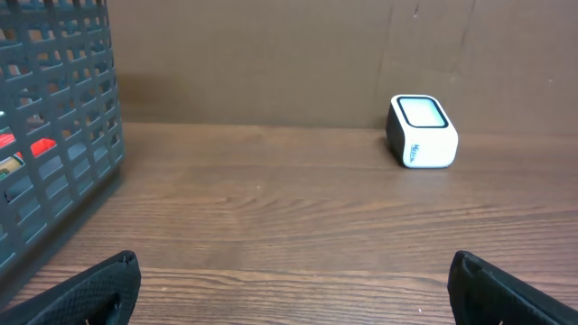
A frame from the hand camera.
Relative to the camera, the grey basket at <59, 98> sits at a depth of 27 cm.
You point straight at the grey basket at <59, 98> after moving 22 cm to the left and 1 cm up.
